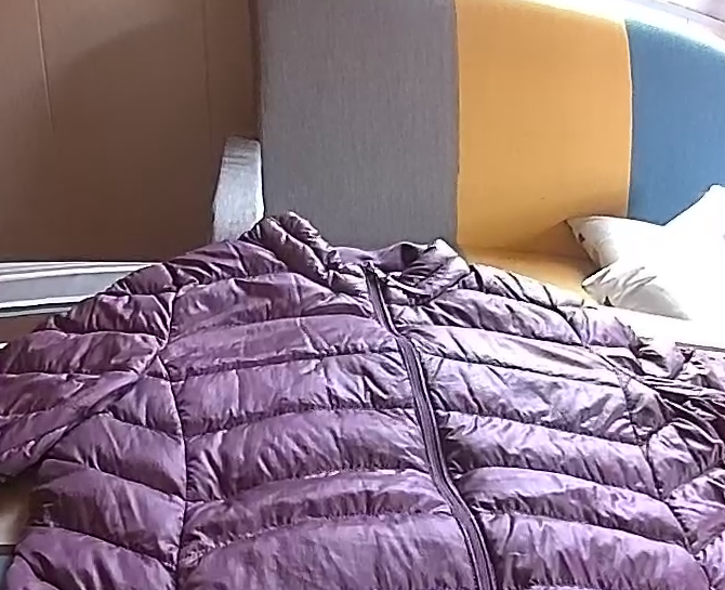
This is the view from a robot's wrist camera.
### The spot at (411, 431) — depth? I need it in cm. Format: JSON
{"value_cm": 38.2}

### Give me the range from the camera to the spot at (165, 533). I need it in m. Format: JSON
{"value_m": 0.284}

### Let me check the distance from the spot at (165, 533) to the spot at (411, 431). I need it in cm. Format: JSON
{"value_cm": 15.7}

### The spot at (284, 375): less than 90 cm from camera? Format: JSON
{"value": true}

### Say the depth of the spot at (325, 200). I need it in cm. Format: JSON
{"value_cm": 128.4}

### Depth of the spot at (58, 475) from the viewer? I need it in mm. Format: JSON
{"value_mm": 311}

